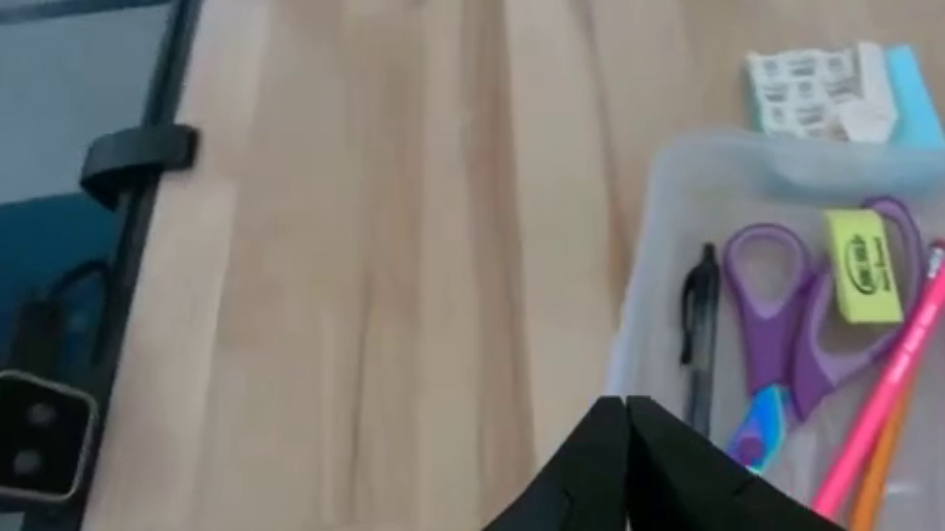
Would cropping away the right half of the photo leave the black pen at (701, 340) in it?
No
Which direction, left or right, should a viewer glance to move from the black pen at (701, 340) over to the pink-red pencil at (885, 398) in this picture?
Right
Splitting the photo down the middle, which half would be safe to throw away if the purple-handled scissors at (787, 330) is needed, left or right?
Left
